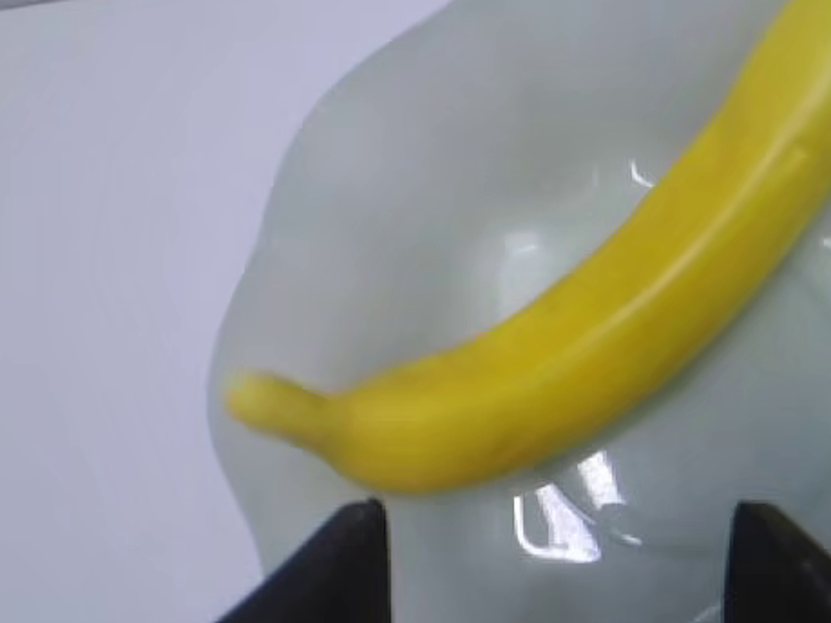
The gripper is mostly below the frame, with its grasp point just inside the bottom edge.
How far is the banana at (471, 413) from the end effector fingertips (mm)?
96 millimetres
